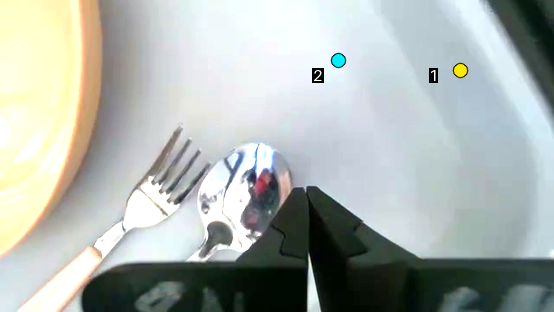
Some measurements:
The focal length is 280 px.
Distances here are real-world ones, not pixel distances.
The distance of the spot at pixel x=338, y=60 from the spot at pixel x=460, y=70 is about 1.8 inches.
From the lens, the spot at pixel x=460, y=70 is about 4.2 inches away.
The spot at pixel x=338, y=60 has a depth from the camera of 4.6 inches.
